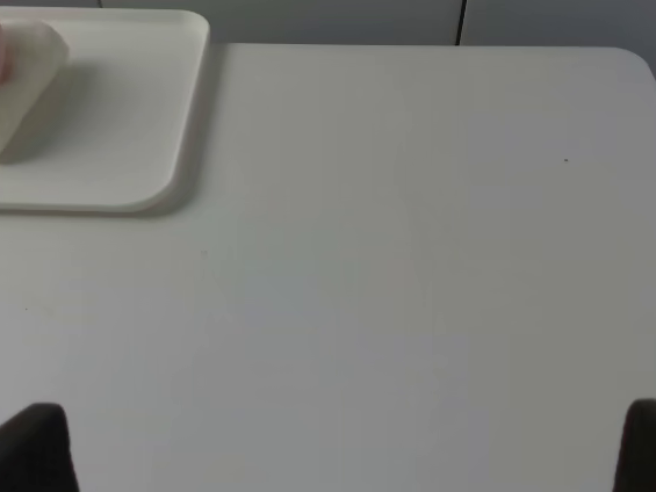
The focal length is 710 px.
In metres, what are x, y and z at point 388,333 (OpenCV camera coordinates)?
(0.037, 0.054, 0.433)

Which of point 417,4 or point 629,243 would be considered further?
point 417,4

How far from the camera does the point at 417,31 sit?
0.70 m

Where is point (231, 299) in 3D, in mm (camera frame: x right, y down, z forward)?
(-61, 34, 445)

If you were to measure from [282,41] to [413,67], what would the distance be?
0.551 feet

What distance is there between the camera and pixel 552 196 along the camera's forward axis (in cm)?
51.5

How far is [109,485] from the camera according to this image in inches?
14.41

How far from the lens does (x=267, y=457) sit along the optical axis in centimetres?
37.8

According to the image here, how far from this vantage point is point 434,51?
0.62 meters

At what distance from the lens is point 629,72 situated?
0.61m

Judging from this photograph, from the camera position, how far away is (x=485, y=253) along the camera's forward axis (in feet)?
1.57

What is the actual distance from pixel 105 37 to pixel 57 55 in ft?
0.16

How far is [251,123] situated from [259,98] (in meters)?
0.03

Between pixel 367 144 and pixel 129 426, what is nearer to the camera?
pixel 129 426

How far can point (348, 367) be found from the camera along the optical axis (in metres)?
0.42

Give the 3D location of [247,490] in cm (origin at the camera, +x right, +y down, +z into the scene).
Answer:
(-4.1, 12.6, 36.6)

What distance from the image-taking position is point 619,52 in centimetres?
62.9

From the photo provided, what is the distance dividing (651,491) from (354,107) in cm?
48.2

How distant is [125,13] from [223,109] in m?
0.16

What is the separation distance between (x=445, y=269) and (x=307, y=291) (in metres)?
0.09
